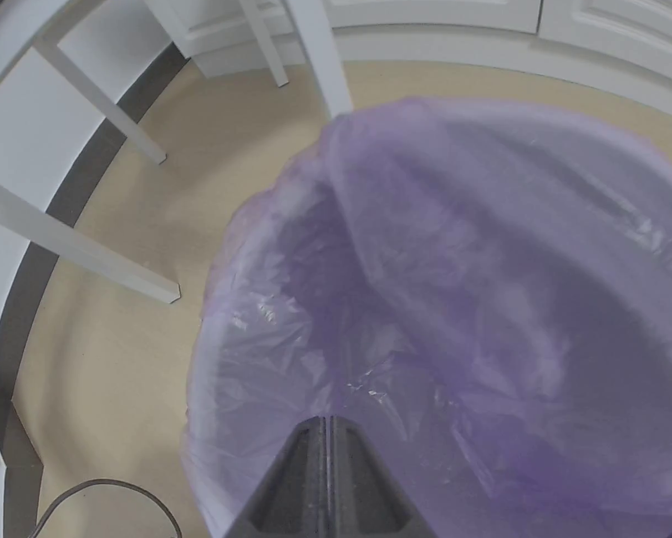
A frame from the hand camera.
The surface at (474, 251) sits 14.1cm from the camera.
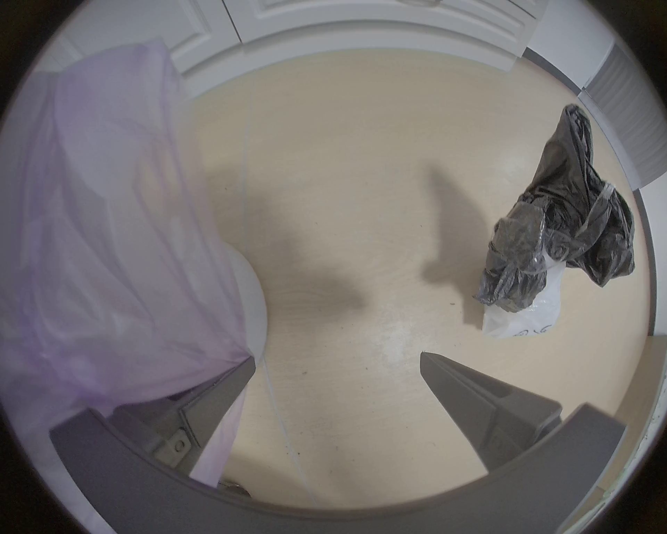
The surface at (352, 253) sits 18.9cm from the camera.
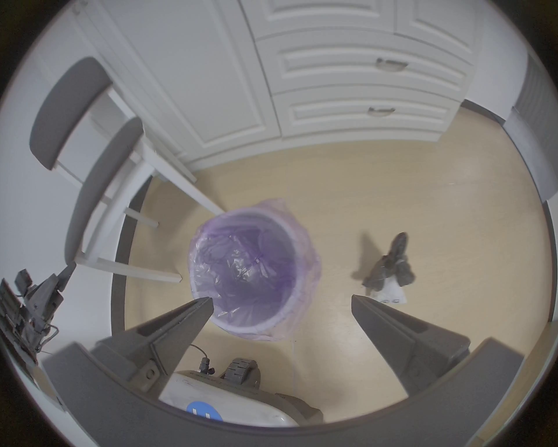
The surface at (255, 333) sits 21.0cm from the camera.
